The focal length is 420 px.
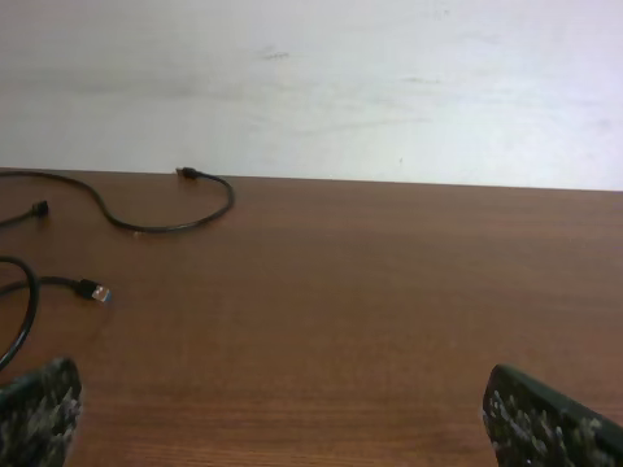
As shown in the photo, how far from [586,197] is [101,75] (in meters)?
0.696

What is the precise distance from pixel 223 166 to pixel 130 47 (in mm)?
198

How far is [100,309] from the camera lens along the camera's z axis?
36.0 cm

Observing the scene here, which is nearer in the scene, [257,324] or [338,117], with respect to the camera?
[257,324]

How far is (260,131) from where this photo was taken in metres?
0.594

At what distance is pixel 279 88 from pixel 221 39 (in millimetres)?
96

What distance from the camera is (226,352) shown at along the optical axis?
1.075ft

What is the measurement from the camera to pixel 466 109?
1.905 feet

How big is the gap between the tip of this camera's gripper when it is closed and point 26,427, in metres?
0.051

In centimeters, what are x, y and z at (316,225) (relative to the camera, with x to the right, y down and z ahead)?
(0.5, -1.0, 51.1)

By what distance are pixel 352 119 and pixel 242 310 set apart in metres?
0.333

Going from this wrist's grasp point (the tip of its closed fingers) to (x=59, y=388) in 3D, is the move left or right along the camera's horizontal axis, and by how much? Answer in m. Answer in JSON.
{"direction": "left", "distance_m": 0.046}

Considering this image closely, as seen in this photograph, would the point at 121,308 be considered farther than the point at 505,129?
No

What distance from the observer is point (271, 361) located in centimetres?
32.3

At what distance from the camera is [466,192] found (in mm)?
609

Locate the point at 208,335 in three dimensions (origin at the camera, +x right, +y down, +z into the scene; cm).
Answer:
(-8.5, 8.4, 34.2)

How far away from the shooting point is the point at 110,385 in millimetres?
293

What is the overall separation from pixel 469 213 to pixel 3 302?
0.523 metres

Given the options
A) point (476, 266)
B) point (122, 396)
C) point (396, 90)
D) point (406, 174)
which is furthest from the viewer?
point (406, 174)

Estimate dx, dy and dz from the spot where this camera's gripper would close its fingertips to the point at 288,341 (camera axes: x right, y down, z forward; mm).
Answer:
(-13, 54, 247)

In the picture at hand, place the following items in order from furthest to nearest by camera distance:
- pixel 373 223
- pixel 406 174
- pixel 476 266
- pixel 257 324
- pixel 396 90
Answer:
pixel 406 174, pixel 396 90, pixel 373 223, pixel 476 266, pixel 257 324

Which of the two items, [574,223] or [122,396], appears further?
[574,223]

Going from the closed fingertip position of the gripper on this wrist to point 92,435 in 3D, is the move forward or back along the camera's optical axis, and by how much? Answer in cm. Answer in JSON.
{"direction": "forward", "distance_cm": 16.5}

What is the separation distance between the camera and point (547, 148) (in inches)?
23.96

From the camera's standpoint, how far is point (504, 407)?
3.57 inches

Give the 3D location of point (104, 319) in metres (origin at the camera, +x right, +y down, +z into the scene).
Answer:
(-0.176, 0.074, 0.349)

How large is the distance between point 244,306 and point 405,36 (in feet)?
1.294
